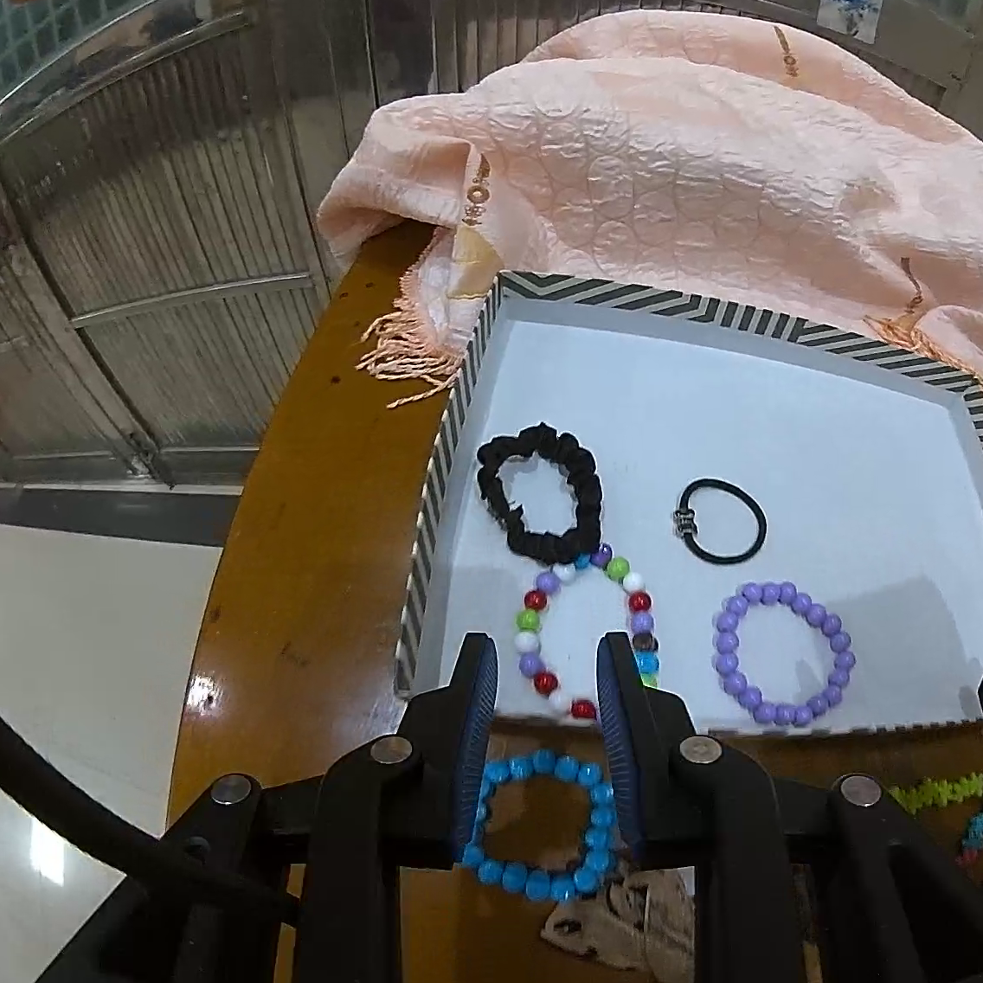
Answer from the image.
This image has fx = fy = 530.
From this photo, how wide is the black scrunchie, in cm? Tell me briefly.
That'd be about 5.0 centimeters.
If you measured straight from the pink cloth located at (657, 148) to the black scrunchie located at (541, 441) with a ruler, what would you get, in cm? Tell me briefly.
Looks like 19.8 centimeters.
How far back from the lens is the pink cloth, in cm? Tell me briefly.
Its depth is about 26.0 centimeters.
